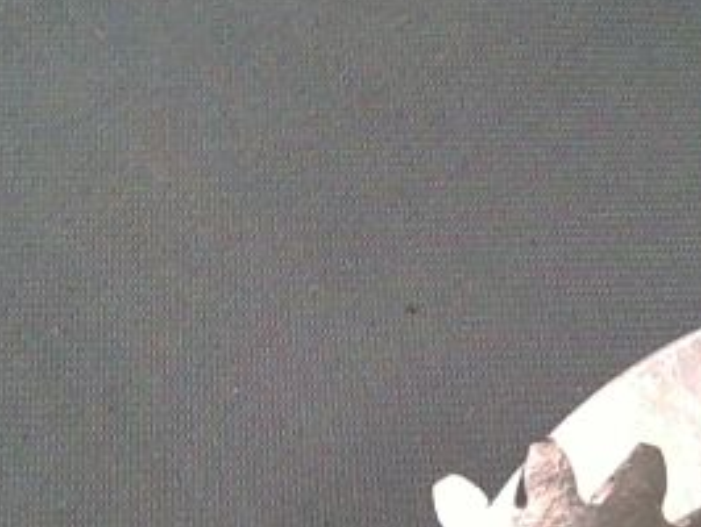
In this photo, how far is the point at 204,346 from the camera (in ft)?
0.436

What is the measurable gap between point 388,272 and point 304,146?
0.022 metres

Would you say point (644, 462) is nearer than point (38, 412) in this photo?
Yes

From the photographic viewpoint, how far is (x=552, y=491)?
75 millimetres

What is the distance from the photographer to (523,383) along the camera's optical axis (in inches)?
5.03

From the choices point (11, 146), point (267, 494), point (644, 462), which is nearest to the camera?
point (644, 462)

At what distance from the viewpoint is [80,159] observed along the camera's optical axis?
14.4 cm

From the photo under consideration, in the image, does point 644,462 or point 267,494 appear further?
point 267,494

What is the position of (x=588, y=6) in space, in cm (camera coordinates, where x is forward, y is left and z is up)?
(14.8, -3.4, 3.7)

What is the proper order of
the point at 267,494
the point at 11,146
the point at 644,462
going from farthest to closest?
the point at 11,146, the point at 267,494, the point at 644,462

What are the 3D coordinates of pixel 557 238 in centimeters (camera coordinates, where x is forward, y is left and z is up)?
(13.5, -2.7, 0.3)

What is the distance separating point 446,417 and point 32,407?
0.052 meters

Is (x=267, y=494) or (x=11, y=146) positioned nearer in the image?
(x=267, y=494)

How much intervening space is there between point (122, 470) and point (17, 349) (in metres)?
0.021

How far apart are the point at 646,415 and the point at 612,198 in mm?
32

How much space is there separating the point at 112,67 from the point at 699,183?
0.082 metres

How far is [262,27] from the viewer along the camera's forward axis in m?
0.150

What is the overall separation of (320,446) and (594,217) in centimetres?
4.7

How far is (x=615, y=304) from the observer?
131mm

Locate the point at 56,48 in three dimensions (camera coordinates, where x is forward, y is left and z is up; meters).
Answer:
(0.151, 0.040, 0.029)

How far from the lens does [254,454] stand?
127 millimetres

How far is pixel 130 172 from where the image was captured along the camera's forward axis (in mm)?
143

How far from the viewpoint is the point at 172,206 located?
14.1 cm
